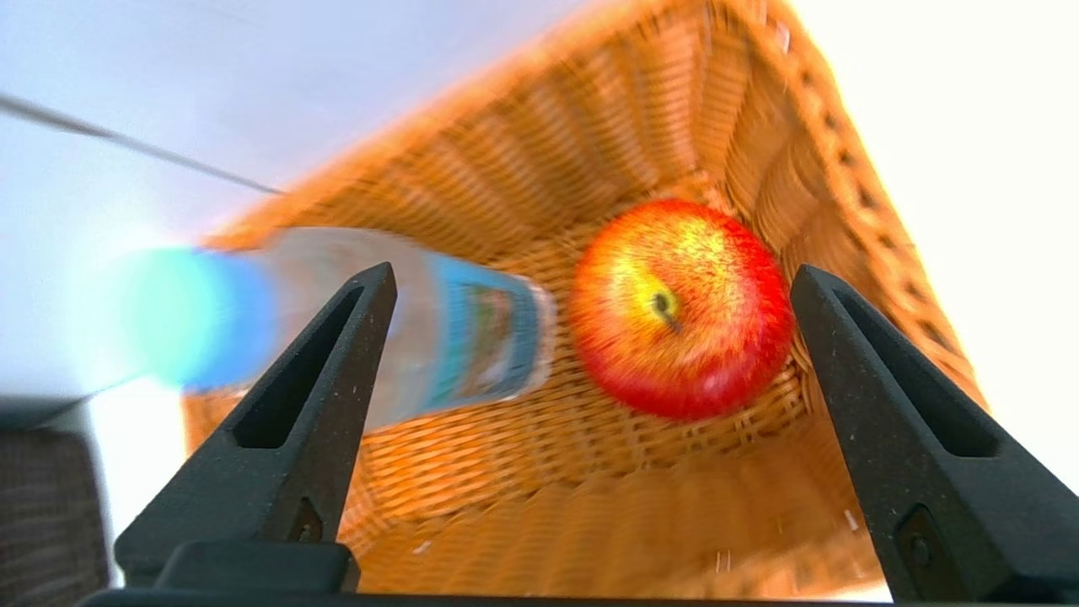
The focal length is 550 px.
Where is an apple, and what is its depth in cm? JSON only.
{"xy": [679, 302], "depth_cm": 19.5}
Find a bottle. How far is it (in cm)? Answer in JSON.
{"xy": [219, 306], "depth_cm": 11.9}
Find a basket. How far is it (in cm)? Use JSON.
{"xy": [549, 494], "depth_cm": 27.3}
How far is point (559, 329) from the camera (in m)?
0.28
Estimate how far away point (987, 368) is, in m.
0.23
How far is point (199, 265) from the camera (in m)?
0.12
